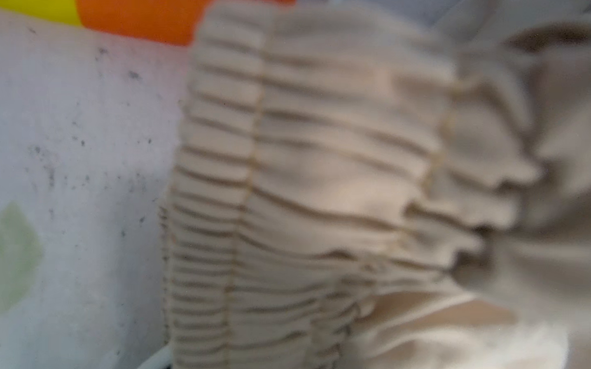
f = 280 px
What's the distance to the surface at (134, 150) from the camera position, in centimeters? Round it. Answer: 8 cm.
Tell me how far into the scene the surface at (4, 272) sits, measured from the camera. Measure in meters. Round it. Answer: 0.06 m.
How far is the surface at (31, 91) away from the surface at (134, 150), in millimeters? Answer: 28 mm.
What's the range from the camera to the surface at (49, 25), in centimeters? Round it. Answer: 6 cm.
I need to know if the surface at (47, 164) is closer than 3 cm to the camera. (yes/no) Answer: No.
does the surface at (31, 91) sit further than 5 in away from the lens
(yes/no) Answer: No.
